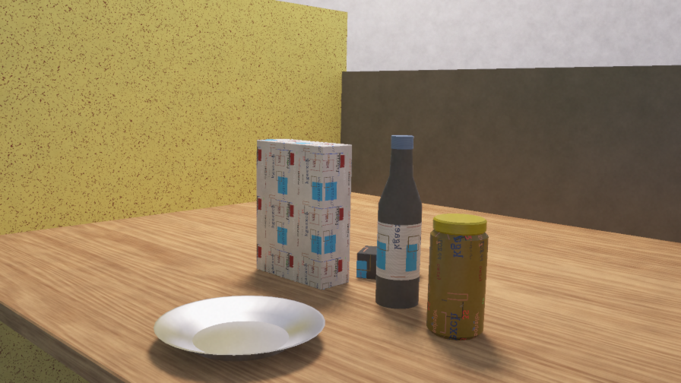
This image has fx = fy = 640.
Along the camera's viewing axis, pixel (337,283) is 0.955 metres out.
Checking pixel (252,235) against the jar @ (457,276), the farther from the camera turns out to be pixel (252,235).
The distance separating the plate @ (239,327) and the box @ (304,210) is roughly 0.233 metres.
